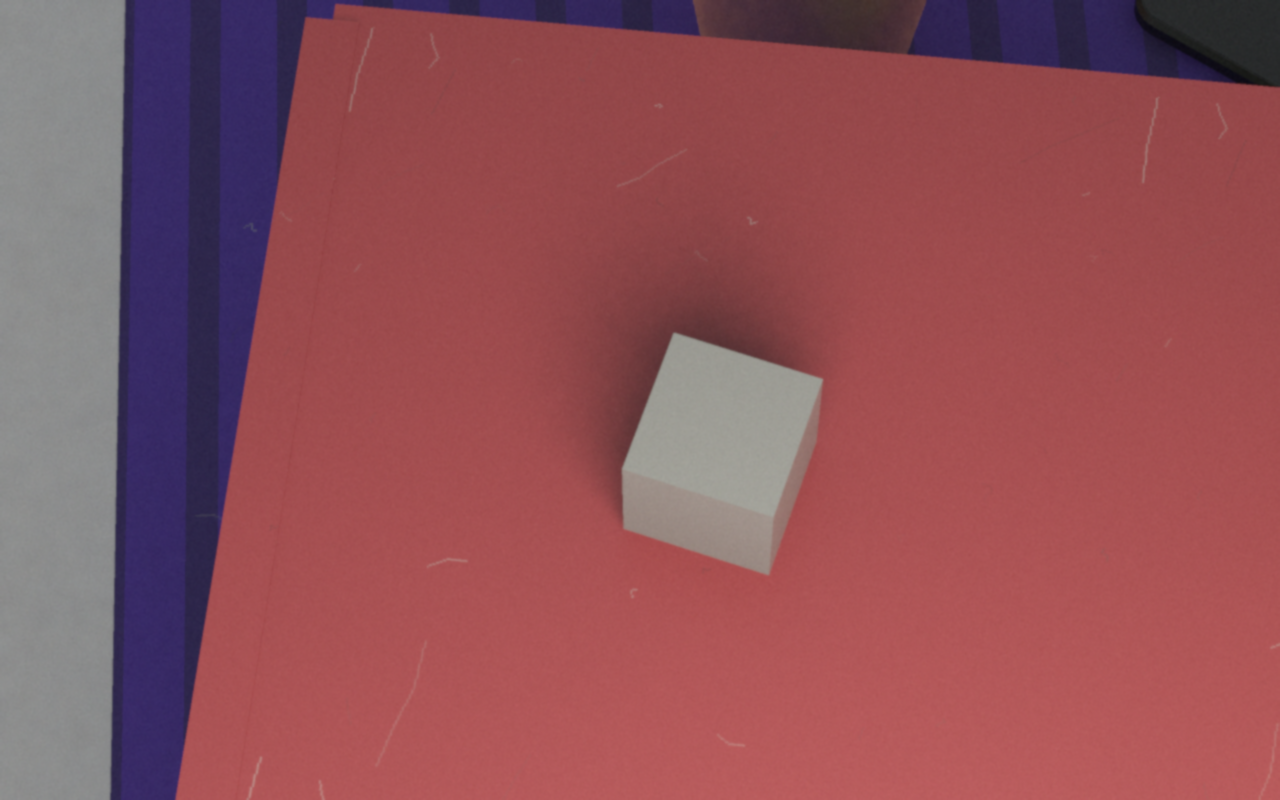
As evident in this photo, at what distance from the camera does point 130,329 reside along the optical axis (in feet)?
3.273

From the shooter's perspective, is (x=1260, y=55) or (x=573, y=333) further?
(x=1260, y=55)

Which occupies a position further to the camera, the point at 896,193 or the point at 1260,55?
the point at 1260,55

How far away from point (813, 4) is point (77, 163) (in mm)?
1112

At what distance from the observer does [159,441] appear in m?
0.983

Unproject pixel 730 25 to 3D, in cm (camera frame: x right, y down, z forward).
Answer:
(2.5, -10.4, 96.5)

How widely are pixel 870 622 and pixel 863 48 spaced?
0.428 metres

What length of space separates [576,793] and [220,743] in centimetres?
5.7

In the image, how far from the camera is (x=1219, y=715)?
553 millimetres

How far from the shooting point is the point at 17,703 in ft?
6.059

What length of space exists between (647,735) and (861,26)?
0.431 metres

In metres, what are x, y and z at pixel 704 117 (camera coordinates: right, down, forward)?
(0.011, -0.049, 0.598)

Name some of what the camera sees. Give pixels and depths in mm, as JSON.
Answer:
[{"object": "block", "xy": [720, 453], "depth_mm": 545}]

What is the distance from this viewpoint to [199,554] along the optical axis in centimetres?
96.9

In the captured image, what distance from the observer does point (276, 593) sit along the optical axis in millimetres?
563

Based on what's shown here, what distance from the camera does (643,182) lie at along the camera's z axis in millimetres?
593

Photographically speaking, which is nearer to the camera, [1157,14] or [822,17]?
[822,17]

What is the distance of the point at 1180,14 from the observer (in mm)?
1029
